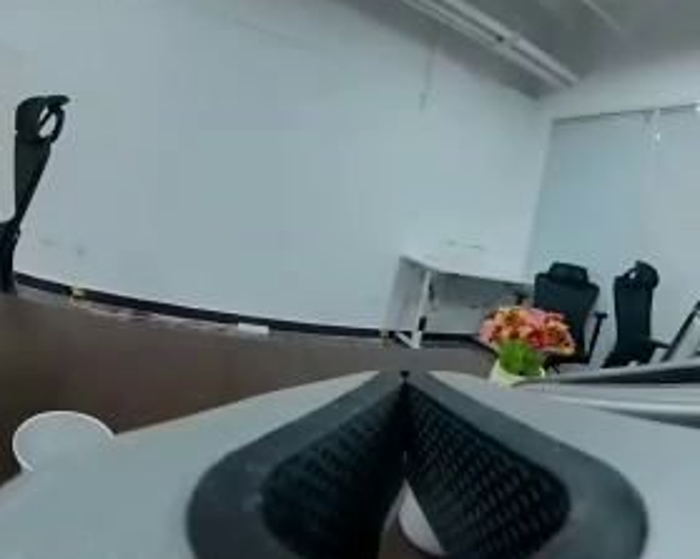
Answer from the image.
**Could you estimate how far the point at x=297, y=261 is from the camera?**
~9.4ft.

**Is the point at x=467, y=287 farther from the camera than the point at x=372, y=352, or is it the other way around?**
The point at x=467, y=287.

**camera to the point at x=292, y=154 distance pls**
~8.7ft.

**Let me know the depth of the point at x=161, y=46.**
~7.0ft.

**I need to know which of the point at x=686, y=294 and the point at x=342, y=11 is farther from the camera.**
The point at x=342, y=11.

